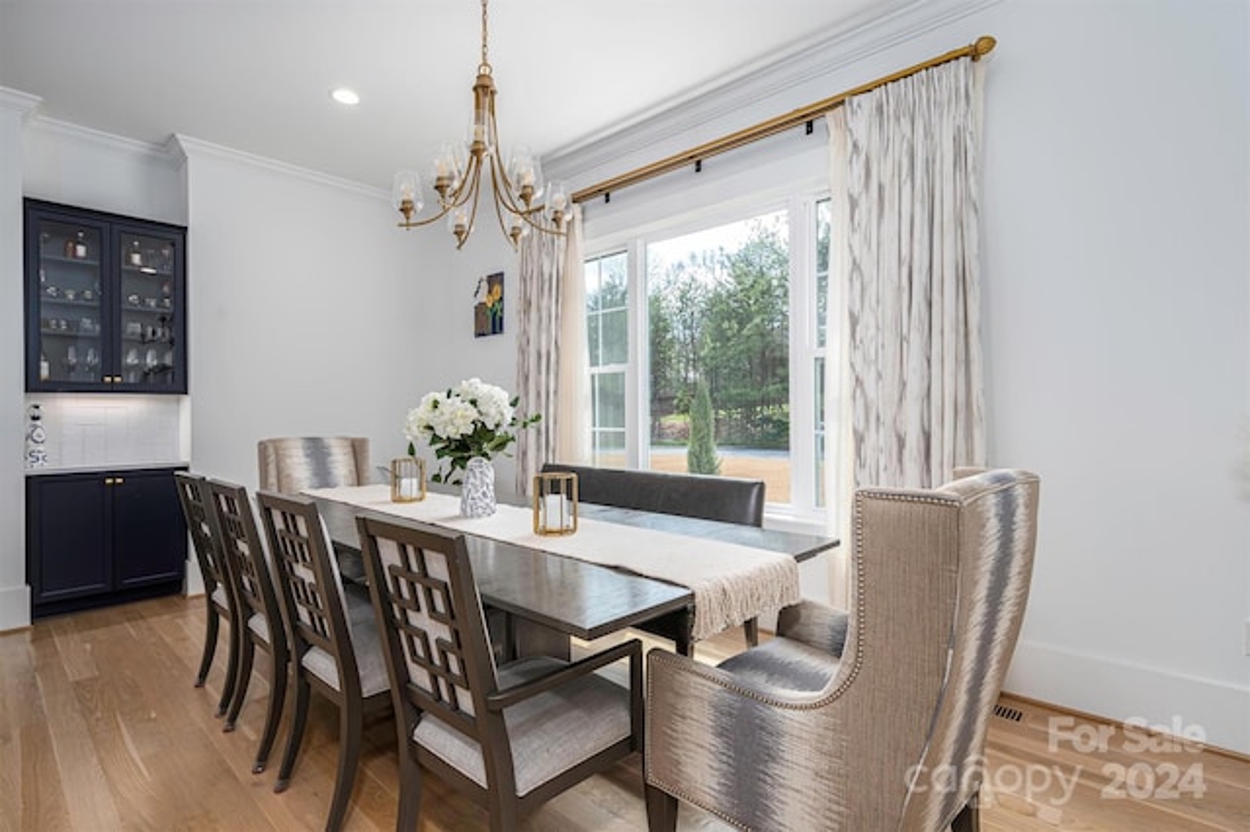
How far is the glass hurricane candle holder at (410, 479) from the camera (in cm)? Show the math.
Opposite edges: (407, 455), (407, 502)
Physical span ~ 22.5 cm
Apparent span = 502 - 455 = 47 px
Focal length ~ 610 px
Depth = focal length * physical span / apparent span = 610 * 22.5 / 47 = 292.0 cm
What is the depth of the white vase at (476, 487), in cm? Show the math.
Opposite edges: (478, 456), (478, 518)
Physical span ~ 25.3 cm
Apparent span = 518 - 456 = 62 px
Depth = focal length * physical span / apparent span = 610 * 25.3 / 62 = 248.9 cm
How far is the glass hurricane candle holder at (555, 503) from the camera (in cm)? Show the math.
Opposite edges: (554, 471), (554, 535)
Physical span ~ 22.8 cm
Apparent span = 535 - 471 = 64 px
Depth = focal length * physical span / apparent span = 610 * 22.8 / 64 = 217.3 cm
